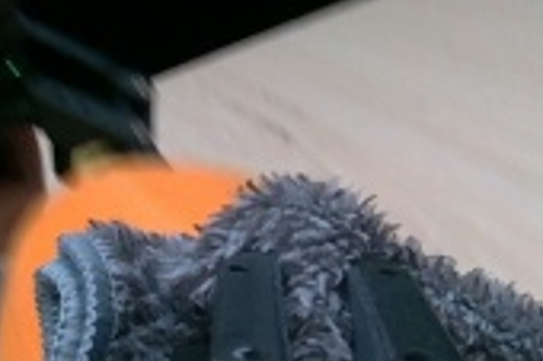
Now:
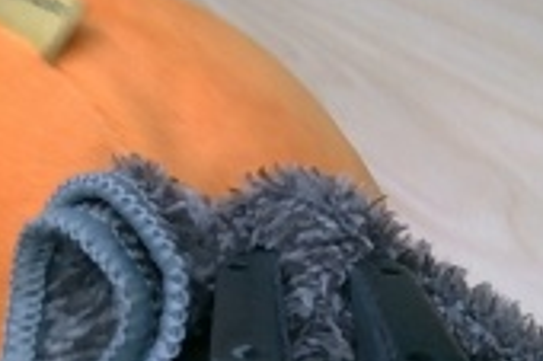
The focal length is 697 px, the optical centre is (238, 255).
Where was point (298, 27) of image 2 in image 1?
[420, 199]
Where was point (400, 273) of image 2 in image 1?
on the gripper
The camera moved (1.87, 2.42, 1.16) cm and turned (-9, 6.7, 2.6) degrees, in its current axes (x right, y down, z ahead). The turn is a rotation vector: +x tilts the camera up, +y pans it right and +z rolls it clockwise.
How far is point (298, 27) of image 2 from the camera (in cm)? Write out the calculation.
Match in image 1: (420, 199)
Lens distortion: small
Corrected for the turn = (420, 199) rotated by (9, -6.7, -2.6) degrees = (333, 83)
Parallax in y = 83 - 27 = 56 px
Pixels from centre = 83 - 255 = -172 px
Depth = (focal length * move down - pixels from centre * move ahead) / parallax = (697 * 2.42 - (-172) * 1.16) / 56 = (1686.74 - (-199.52)) / 56 = 1886.26 / 56 = 33.7 cm
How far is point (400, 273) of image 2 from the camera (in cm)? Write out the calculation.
Match in image 1: it moves with the camera, so can't triangulate
Depth ~ 9.4 cm
